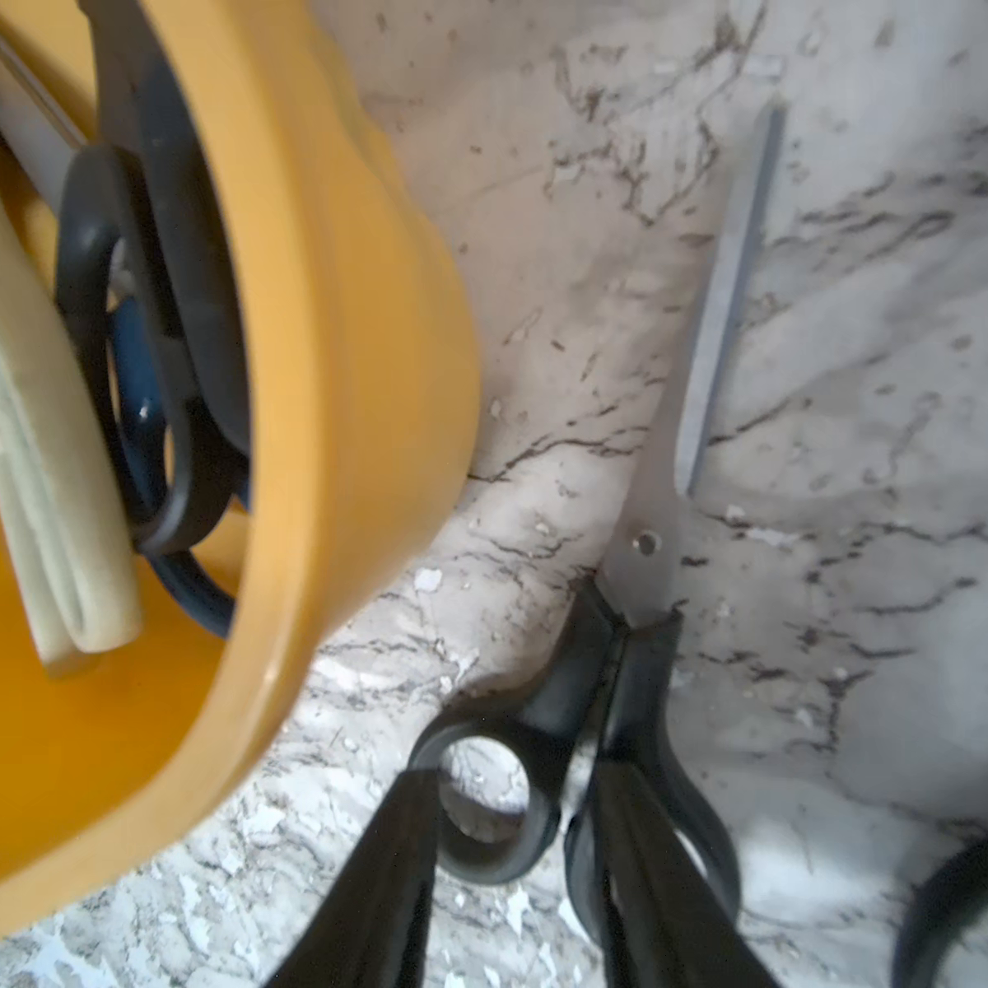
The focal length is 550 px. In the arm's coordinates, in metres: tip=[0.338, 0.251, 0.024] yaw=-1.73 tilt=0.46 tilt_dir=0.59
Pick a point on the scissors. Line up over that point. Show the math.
Scissors: pixel (126, 190)
Spot straight below the gripper: (520, 770)
Error right in the image: about -0.063 m
Error up in the image: about 0.096 m
Image right, in the arm's axes = (cos(yaw), sin(yaw)) = (cos(-1.73), sin(-1.73)) = (-0.159, -0.987)
Image up, in the arm's axes = (-sin(yaw), cos(yaw)) = (0.987, -0.159)
Move = error right * image right + error up * image up = -0.063 * (-0.159, -0.987) + 0.096 * (0.987, -0.159) = (0.105, 0.047) m
New position = tip + move = (0.338, 0.251) + (0.105, 0.047) = (0.443, 0.298) m
Length of the move = sqrt(0.105^2 + 0.047^2) = 0.115 m
Lined up already (within 0.02 m)? 0.115 >= 0.02, so no
